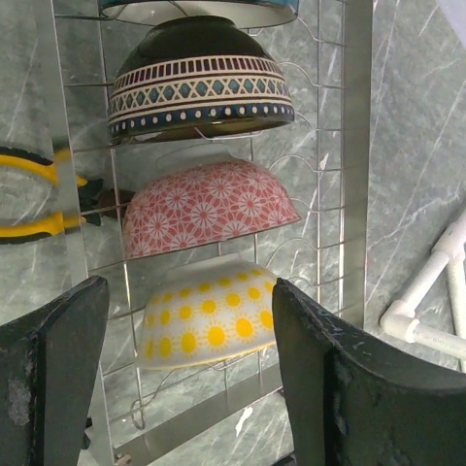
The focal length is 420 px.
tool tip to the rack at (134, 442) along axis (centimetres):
1
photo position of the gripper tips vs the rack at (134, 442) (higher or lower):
higher
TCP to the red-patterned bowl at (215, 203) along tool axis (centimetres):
7
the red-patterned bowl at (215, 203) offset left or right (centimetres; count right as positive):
1
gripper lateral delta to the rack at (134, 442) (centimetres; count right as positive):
-6
